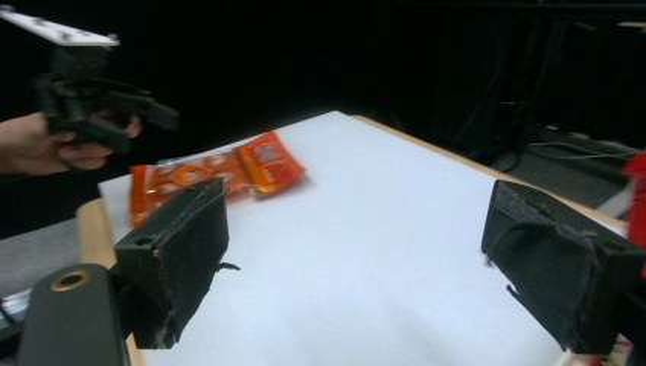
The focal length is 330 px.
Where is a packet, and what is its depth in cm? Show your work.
Location: (259, 170)
Edge pixels: (129, 198), (292, 158)
Apparent span = √((292 − 129)² + (198 − 158)²) = 168 px
Actual span ≈ 25.2 cm
Depth = focal length × actual span ÷ apparent span = 330 × 25.2 ÷ 168 = 49.5 cm
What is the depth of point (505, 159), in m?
1.783
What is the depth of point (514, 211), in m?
0.084
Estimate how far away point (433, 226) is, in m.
0.417
